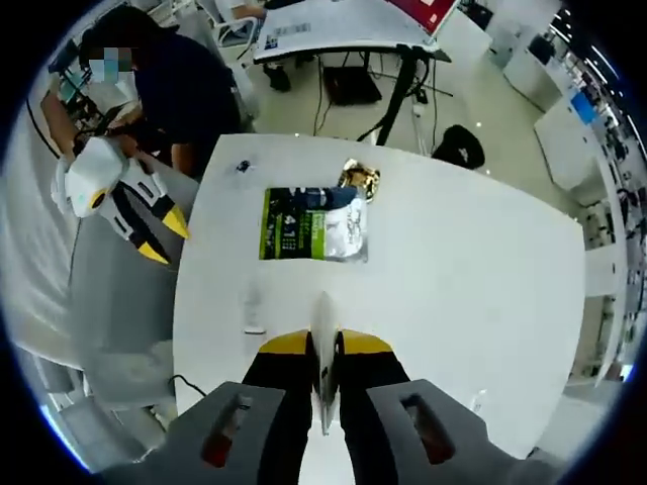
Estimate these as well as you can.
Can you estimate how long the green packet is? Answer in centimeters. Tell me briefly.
About 15.5cm.
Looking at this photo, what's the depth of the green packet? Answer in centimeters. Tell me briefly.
31.0cm or so.
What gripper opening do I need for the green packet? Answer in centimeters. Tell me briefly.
10.8cm, roughly.
